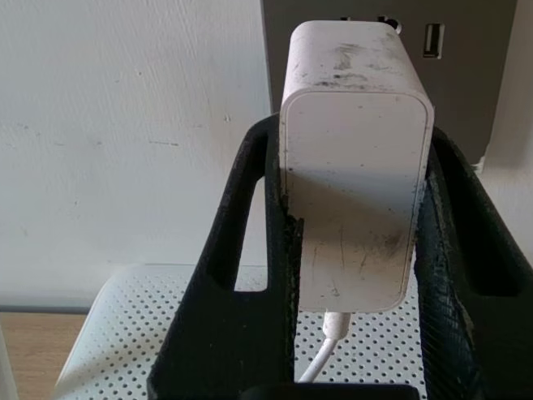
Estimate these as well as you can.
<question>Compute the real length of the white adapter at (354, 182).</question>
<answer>2.8 inches</answer>
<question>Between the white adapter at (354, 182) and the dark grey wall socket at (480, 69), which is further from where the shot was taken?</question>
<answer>the dark grey wall socket</answer>
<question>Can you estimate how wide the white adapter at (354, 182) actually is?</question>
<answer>1.1 inches</answer>
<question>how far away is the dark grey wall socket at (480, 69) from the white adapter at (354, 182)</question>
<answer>4.3 inches</answer>
